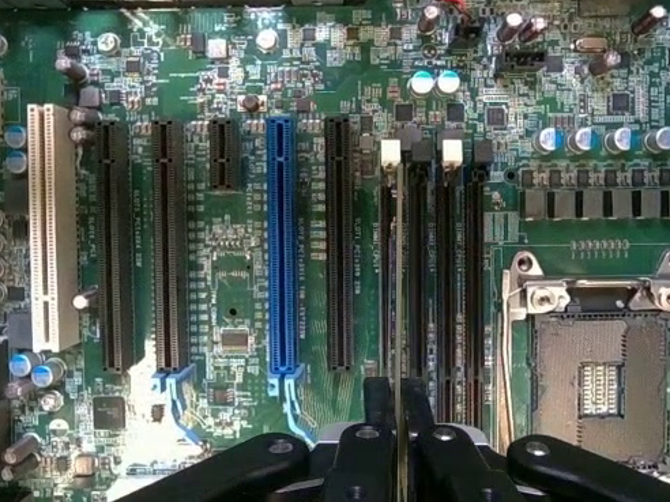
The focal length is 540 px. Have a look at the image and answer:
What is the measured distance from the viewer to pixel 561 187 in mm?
192

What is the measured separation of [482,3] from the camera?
189 mm

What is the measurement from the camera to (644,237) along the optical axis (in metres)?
0.192

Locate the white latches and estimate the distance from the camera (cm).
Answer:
[391, 153], 17.6 cm

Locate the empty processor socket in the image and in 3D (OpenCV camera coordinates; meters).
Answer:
[599, 374], at (0.097, 0.046, 0.194)

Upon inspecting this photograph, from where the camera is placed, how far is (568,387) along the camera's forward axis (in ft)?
0.639

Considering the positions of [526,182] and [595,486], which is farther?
[526,182]

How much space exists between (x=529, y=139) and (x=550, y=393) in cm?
9.4

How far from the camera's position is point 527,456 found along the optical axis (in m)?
0.099

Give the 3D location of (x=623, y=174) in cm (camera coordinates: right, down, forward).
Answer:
(10.5, -2.8, 19.1)

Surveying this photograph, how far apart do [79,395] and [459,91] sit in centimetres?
18.1

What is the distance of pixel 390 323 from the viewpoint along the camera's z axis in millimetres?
197

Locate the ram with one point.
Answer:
[398,347]

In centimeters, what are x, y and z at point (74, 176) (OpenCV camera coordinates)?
(-9.5, -2.7, 19.6)

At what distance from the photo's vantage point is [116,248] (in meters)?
0.191

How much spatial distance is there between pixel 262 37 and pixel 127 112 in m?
0.057

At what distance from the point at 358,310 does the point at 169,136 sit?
9.1 cm

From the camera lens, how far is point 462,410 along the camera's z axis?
196mm

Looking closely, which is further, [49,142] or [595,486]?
[49,142]

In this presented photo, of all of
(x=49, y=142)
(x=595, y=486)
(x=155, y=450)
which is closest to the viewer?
(x=595, y=486)
